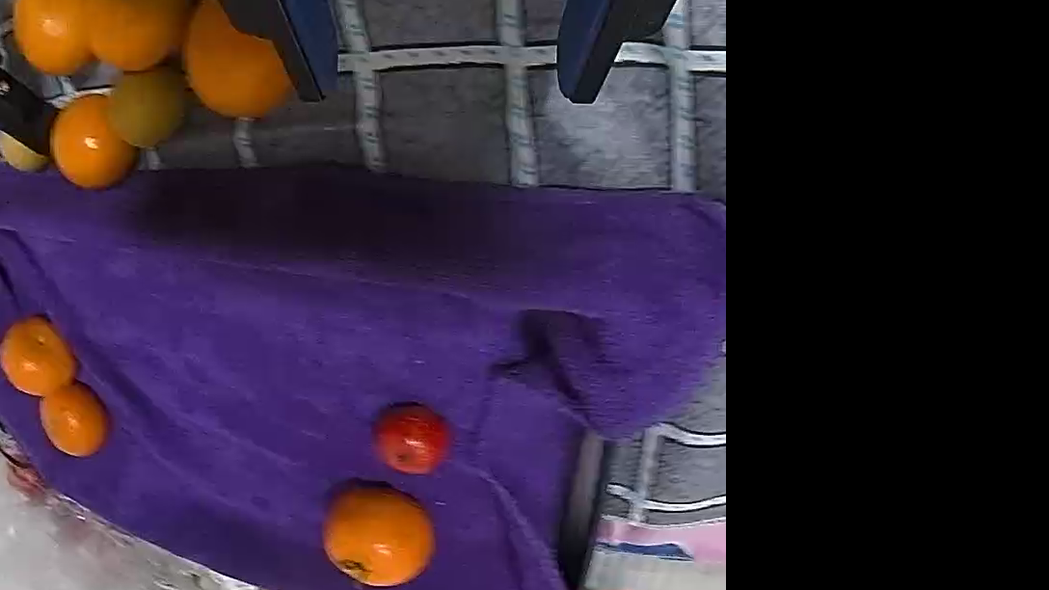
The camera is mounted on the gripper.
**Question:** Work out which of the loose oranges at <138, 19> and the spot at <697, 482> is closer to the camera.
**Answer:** It looks like the loose oranges at <138, 19> is nearer.

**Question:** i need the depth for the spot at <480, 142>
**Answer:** About 14.8 centimetres.

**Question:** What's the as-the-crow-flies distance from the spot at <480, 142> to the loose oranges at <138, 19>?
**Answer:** It's about 10.1 centimetres.

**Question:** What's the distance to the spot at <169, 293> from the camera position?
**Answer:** Somewhere near 22.8 centimetres.

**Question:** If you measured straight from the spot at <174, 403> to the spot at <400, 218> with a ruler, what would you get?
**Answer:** Around 17.1 centimetres.

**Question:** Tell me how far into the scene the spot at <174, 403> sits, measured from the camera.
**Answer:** 26.8 centimetres from the camera.

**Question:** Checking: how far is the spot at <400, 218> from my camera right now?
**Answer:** I'd estimate 14.8 centimetres.

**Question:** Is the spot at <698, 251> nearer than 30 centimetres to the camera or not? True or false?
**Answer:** True

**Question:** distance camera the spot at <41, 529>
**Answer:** It's 34.5 centimetres away.

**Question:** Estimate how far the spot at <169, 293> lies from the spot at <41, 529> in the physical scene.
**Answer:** Best guess: 25.0 centimetres.

